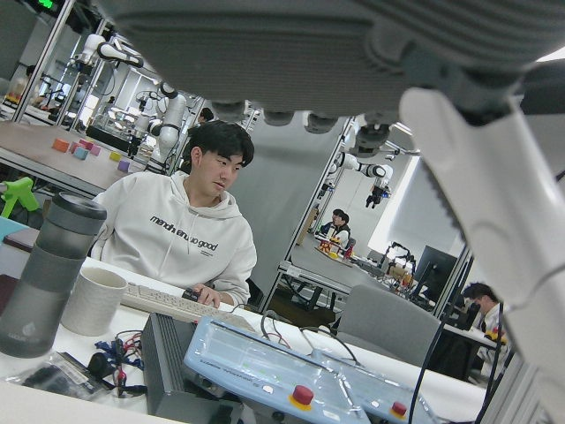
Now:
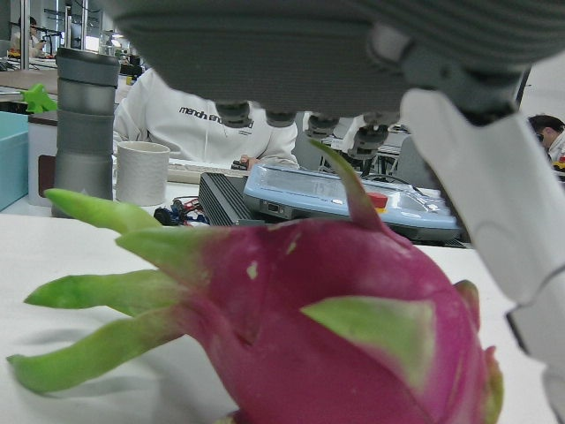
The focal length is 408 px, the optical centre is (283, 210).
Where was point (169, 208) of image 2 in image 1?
[110, 343]
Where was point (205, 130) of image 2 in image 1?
[169, 243]
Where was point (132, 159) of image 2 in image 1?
[89, 290]
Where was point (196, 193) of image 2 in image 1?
[140, 327]
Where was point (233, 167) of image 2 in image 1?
[185, 295]
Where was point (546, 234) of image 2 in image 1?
out of view
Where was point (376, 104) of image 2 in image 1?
on the gripper
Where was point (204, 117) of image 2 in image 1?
[172, 230]
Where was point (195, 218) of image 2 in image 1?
[132, 361]
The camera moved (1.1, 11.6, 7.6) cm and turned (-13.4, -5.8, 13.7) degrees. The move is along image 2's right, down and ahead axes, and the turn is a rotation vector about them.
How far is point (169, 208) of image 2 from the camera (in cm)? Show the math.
In image 1: (110, 343)
Lens distortion: small
Corrected for the turn = (110, 343) rotated by (13.4, 5.8, -13.7) degrees = (187, 270)
Shift in y = 270 - 208 = 62 px
Pixels from centre = 270 - 210 = 60 px
Depth = (focal length × move down - pixels from centre × move ahead) / shift = (408 × 11.6 - 60 × 7.6) / 62 = (4732.8 - 456) / 62 = 4276.8 / 62 = 69.0 cm
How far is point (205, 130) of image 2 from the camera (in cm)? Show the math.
In image 1: (169, 243)
Lens distortion: small
Corrected for the turn = (169, 243) rotated by (13.4, 5.8, -13.7) degrees = (212, 169)
Shift in y = 169 - 130 = 39 px
Pixels from centre = 169 - 210 = -41 px
Depth = (focal length × move down - pixels from centre × move ahead) / shift = (408 × 11.6 - (-41) × 7.6) / 39 = (4732.8 - (-311.6)) / 39 = 5044.4 / 39 = 129.3 cm
